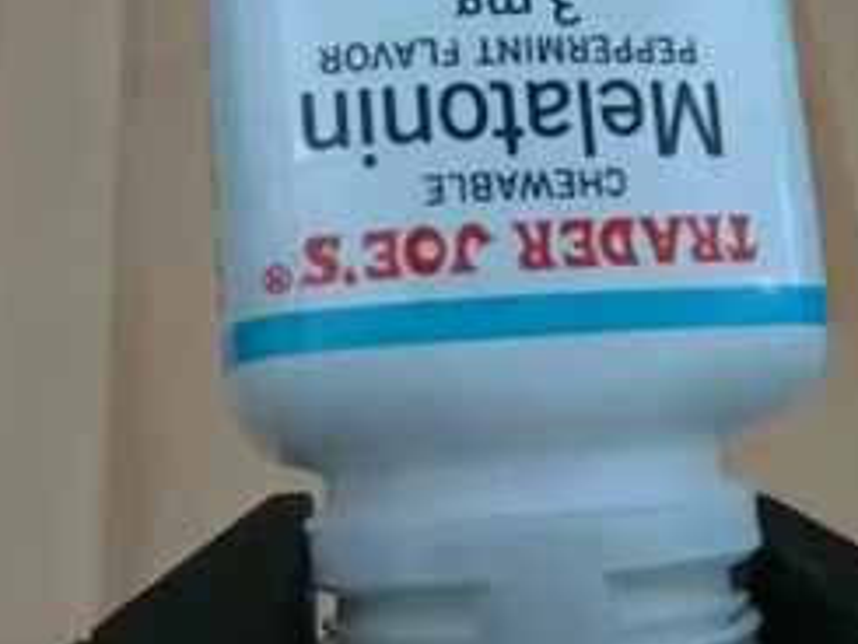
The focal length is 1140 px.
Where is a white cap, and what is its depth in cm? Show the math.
Location: (523, 621)
Edge pixels: (332, 628), (748, 598)
Size in the image = √((748 - 332)² + (628 - 598)²) = 417 px
Actual size ≈ 3.3 cm
Distance from the camera = focal length · actual size / size in the image = 1140 · 3.3 / 417 = 9.0 cm
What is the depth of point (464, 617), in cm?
8.5
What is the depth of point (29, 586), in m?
0.333
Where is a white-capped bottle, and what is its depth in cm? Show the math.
Location: (523, 250)
Edge pixels: (223, 223), (810, 197)
Size in the image = √((810 - 223)² + (223 - 197)²) = 588 px
Actual size ≈ 4.5 cm
Distance from the camera = focal length · actual size / size in the image = 1140 · 4.5 / 588 = 8.7 cm
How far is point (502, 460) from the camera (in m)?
0.086
